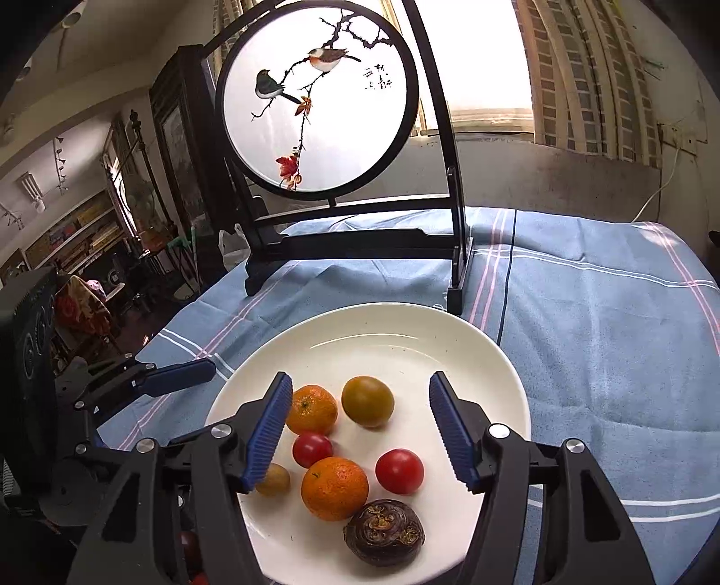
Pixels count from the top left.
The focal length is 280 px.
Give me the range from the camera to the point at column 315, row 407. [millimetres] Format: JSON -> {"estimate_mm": 192}
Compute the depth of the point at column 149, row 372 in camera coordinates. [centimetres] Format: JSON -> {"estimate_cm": 14.8}
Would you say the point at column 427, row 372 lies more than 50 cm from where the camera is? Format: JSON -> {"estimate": false}
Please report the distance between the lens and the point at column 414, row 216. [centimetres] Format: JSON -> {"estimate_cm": 51.5}
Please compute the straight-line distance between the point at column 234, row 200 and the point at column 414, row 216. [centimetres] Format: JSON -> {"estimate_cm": 126.8}
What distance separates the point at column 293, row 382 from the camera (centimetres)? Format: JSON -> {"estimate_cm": 25.9}
